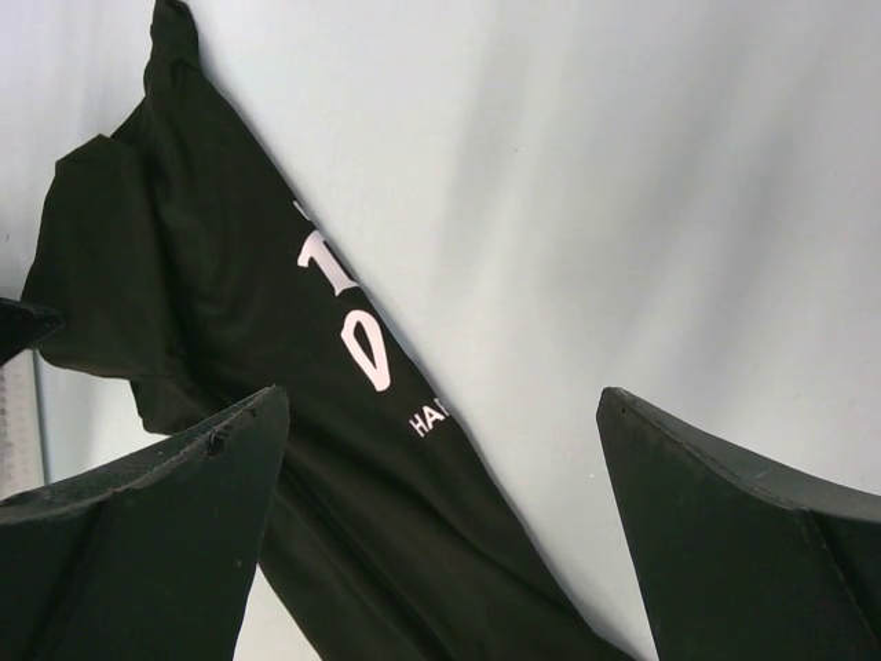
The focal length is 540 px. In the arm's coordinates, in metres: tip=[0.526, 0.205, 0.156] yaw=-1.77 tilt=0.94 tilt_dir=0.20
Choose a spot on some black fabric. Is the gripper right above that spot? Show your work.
Black fabric: at (187, 271)
Going straight down, the gripper lands at: (575, 355)
Error right in the picture: about -0.268 m
Error up in the picture: about 0.051 m
Picture right, in the arm's axes = (cos(yaw), sin(yaw)) = (cos(-1.77), sin(-1.77)) = (-0.198, -0.980)
Picture up, in the arm's axes = (-sin(yaw), cos(yaw)) = (0.980, -0.198)
Move = error right * picture right + error up * picture up = -0.268 * (-0.198, -0.980) + 0.051 * (0.980, -0.198) = (0.103, 0.253) m
Target = tip + move = (0.526, 0.205) + (0.103, 0.253) = (0.629, 0.458) m
Length of the move = sqrt(0.103^2 + 0.253^2) = 0.273 m
Lined up (within 0.02 m)? 0.273 >= 0.02, so no
